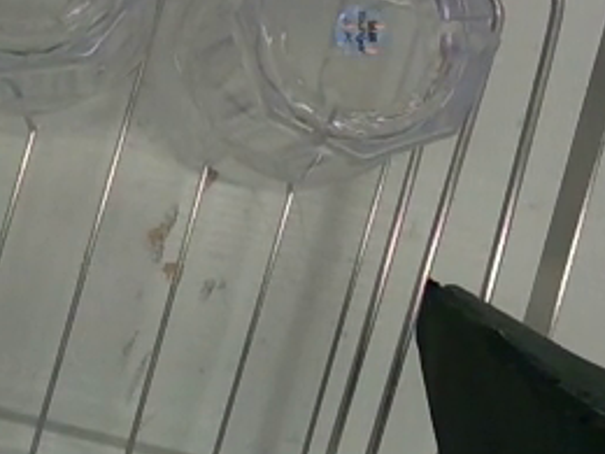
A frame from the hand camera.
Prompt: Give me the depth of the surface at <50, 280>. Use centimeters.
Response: Depth: 31.9 cm.

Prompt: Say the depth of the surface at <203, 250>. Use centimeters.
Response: It's roughly 33.3 cm from the lens.

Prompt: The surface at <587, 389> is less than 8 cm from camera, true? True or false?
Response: False

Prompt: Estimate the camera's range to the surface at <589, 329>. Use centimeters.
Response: Roughly 37.5 cm.

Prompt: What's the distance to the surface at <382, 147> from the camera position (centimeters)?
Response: About 22.6 cm.

